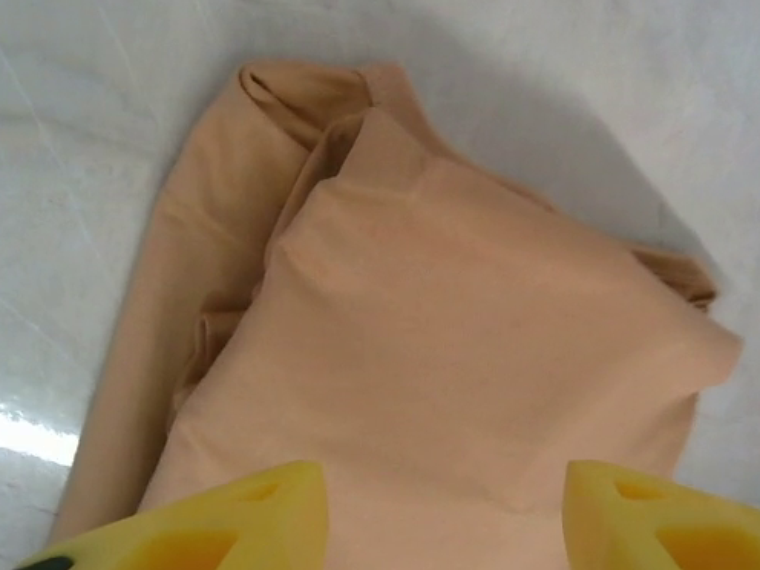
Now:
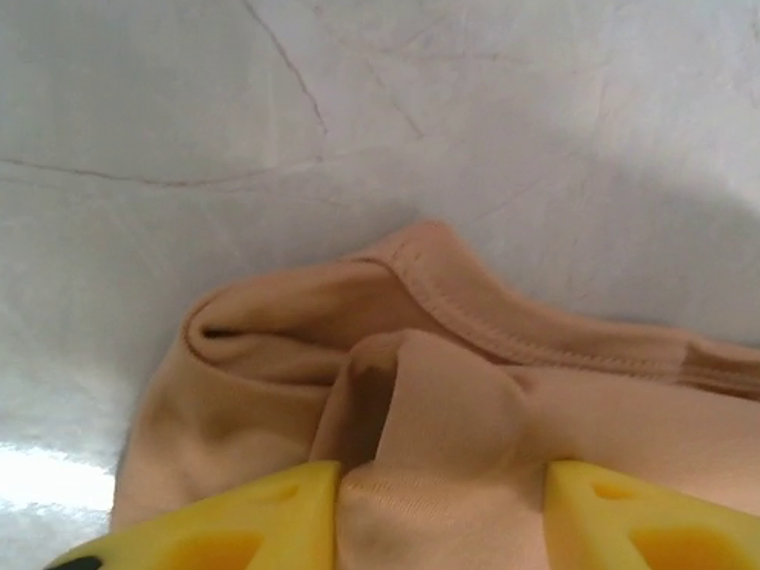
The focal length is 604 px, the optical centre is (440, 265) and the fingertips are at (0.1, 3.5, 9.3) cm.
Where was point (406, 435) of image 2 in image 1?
[363, 162]
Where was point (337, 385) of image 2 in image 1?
[317, 148]
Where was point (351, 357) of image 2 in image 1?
[329, 130]
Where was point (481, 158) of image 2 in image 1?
[428, 36]
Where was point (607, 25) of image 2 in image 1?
out of view
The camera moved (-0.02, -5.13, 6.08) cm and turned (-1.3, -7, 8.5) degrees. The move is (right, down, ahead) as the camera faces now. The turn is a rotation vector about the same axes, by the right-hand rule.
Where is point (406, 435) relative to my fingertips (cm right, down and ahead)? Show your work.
Match in image 1: (363, 162)
Lens distortion: small
With the camera's turn undone = (363, 162) rotated by (1.3, 7, -8.5) degrees = (422, 156)
Shift in y = 156 − 435 = -279 px
Pixels from centre = 156 − 265 = -109 px
Depth = (focal length × move down − pixels from centre × move ahead) ÷ shift = (604 × (-5.13) − (-109) × 6.08) ÷ (-279) = (-3098.52 − (-662.72)) ÷ (-279) = -2435.8 ÷ (-279) = 8.7 cm
Right of the camera = (x − centre x) × depth ÷ focal length = (406 − 440) × 8.7 ÷ 604 = -0.5 cm
Down from the camera = (y − centre y) × depth ÷ focal length = (435 − 265) × 8.7 ÷ 604 = 2.4 cm
From the fingertips = (right, down, depth) − fingertips = (-0.5, 2.4, 8.7) − (0.1, 3.5, 9.3) = (-0.6, -1.1, -0.6) cm
If I closed now, would that point be between the fingertips? maybe
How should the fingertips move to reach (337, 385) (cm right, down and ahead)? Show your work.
Match in image 1: (317, 148)
Lens distortion: small
With the camera's turn undone = (317, 148) rotated by (1.3, 7, -8.5) degrees = (375, 150)
Shift in y = 150 − 385 = -235 px
Pixels from centre = 150 − 265 = -115 px
Depth = (focal length × move down − pixels from centre × move ahead) ÷ shift = (604 × (-5.13) − (-115) × 6.08) ÷ (-235) = (-3098.52 − (-699.2)) ÷ (-235) = -2399.32 ÷ (-235) = 10.2 cm
Right of the camera = (x − centre x) × depth ÷ focal length = (337 − 440) × 10.2 ÷ 604 = -1.7 cm
Down from the camera = (y − centre y) × depth ÷ focal length = (385 − 265) × 10.2 ÷ 604 = 2.0 cm
From the fingertips = (right, down, depth) − fingertips = (-1.7, 2.0, 10.2) − (0.1, 3.5, 9.3) = (-1.8, -1.5, 0.9) cm
If I closed now, would that point be between the fingertips? maybe
